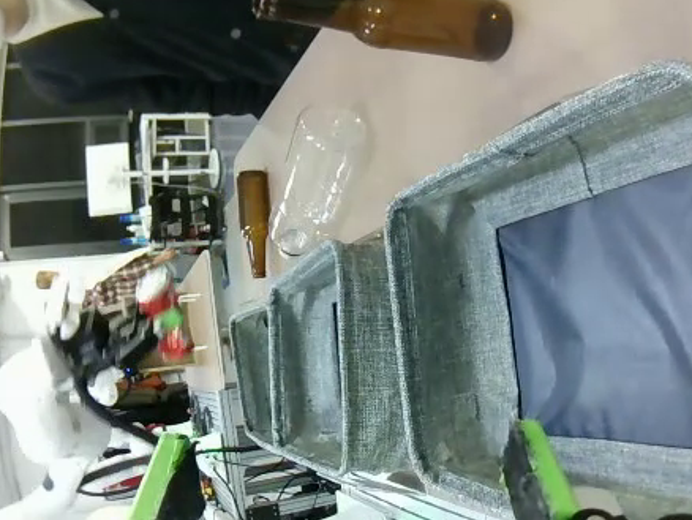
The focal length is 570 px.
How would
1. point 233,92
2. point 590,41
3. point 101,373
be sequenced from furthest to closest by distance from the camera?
1. point 233,92
2. point 101,373
3. point 590,41

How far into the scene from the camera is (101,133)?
5.879 meters

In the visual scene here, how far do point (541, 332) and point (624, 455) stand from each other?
0.366 ft

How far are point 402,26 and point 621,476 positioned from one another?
1.105 feet

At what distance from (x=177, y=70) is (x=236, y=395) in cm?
182.5

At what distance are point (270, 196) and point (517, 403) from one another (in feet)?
2.241

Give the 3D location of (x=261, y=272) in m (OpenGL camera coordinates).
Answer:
(-0.150, -0.022, -1.010)

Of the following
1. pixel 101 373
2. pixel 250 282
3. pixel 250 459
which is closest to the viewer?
pixel 101 373

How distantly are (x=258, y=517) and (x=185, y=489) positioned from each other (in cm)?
248.9

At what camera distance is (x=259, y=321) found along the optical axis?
1.046 meters

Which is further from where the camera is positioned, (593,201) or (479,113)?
(479,113)

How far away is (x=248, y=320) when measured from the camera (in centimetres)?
103.7

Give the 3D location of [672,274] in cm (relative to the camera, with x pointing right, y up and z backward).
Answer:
(18.7, -0.6, -29.2)

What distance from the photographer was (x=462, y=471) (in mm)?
399

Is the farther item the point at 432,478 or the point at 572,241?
the point at 432,478

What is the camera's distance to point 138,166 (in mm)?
5205

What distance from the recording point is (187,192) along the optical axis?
5309 millimetres

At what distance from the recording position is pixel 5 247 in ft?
17.621

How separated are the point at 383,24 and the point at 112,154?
17.707 ft

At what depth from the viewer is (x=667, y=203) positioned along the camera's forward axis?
291 millimetres

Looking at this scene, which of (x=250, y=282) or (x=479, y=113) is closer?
(x=479, y=113)

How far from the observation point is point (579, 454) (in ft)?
1.173

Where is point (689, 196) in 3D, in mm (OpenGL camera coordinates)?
(189, 37, -276)
